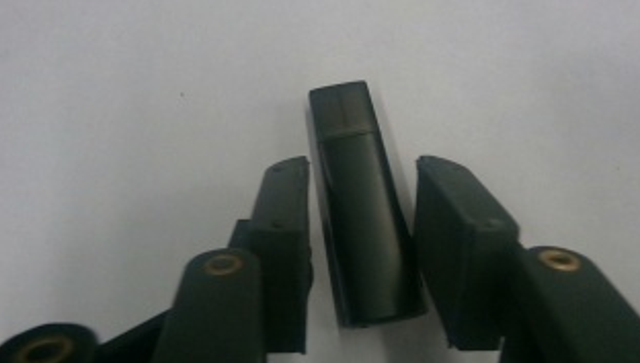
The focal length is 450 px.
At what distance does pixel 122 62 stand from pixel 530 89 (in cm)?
11.7

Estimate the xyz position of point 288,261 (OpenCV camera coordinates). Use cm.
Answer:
(-0.5, 1.3, 7.5)

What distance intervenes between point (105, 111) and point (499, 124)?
10.9 centimetres

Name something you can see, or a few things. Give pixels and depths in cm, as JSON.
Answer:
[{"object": "small black stick", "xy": [364, 214], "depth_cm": 9.6}]

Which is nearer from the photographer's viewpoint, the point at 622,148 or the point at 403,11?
the point at 622,148

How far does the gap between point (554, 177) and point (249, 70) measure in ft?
0.288

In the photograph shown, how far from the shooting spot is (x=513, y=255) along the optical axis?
0.071 metres

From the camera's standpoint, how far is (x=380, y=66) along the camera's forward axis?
0.420 feet

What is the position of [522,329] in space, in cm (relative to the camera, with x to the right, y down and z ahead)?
(3.1, 2.2, 6.5)

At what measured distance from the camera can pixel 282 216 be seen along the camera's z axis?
0.078 m

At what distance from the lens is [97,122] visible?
12.8cm

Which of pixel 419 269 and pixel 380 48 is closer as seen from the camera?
pixel 419 269

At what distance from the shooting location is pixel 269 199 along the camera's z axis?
0.085m

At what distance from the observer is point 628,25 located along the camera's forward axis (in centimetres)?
12.8

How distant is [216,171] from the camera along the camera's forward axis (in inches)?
4.70

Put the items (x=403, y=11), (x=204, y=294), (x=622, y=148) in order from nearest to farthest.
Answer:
1. (x=204, y=294)
2. (x=622, y=148)
3. (x=403, y=11)

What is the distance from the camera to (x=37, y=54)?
0.138 metres
